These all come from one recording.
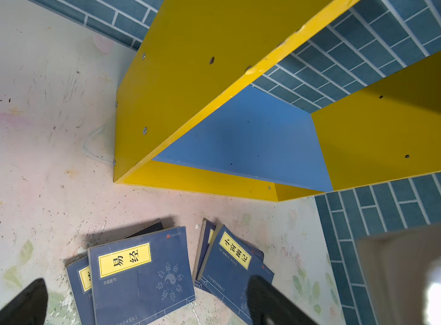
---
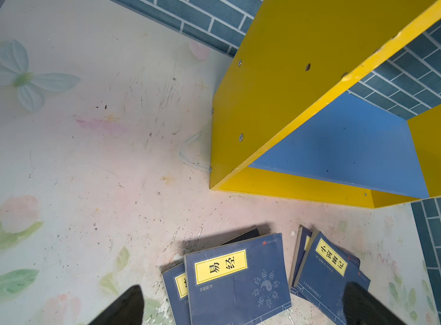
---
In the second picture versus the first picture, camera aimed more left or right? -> left
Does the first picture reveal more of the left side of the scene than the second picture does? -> no
